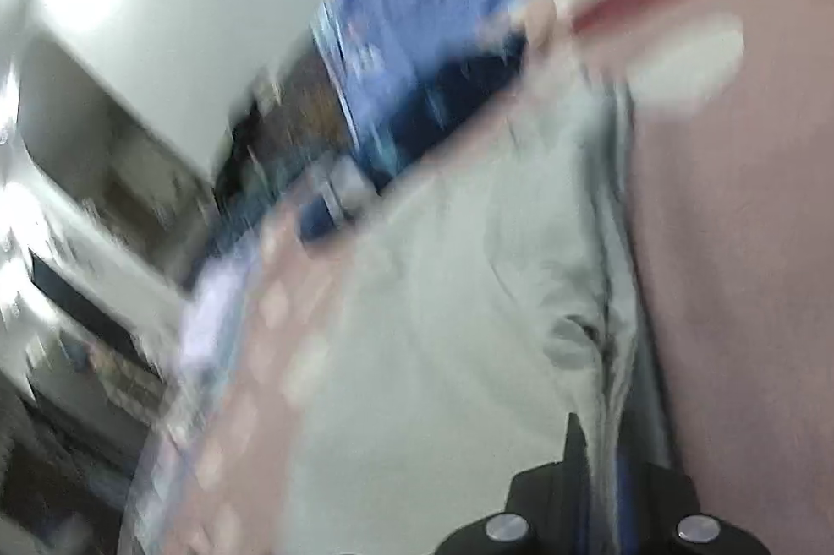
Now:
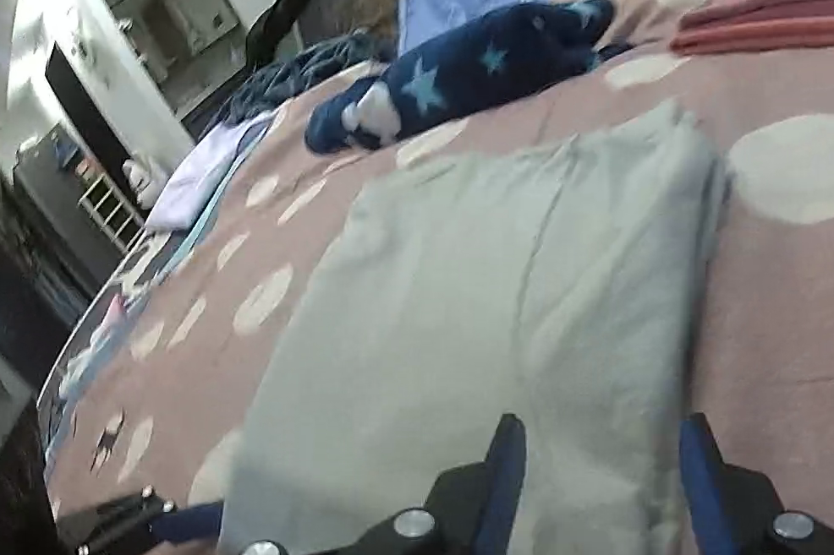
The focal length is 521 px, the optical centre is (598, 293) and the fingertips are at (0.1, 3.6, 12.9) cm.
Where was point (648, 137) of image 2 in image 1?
[567, 105]
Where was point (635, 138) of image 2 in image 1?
[558, 111]
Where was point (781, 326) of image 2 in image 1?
[690, 191]
